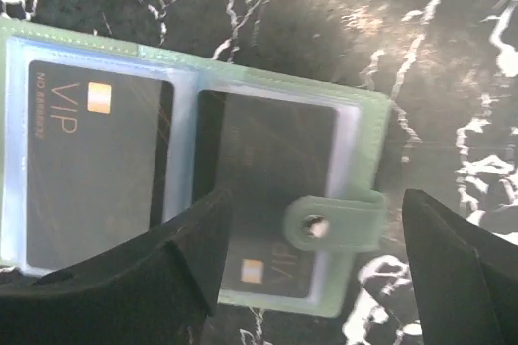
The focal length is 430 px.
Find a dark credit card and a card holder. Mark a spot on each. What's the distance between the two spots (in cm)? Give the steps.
Dark credit card: at (98, 112), depth ≈ 19.5 cm
Card holder: at (335, 219), depth ≈ 20.3 cm
Difference across the image ≈ 11.9 cm
Depth difference = 20.3 - 19.5 = 0.8 cm
Straight-line distance = √(difference across the image² + depth difference²) = √(11.9² + 0.8²) = 11.9 cm
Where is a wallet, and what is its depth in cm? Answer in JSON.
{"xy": [128, 127], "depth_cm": 19.6}
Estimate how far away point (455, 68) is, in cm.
18.6
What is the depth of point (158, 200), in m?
0.20
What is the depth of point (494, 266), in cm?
7.8
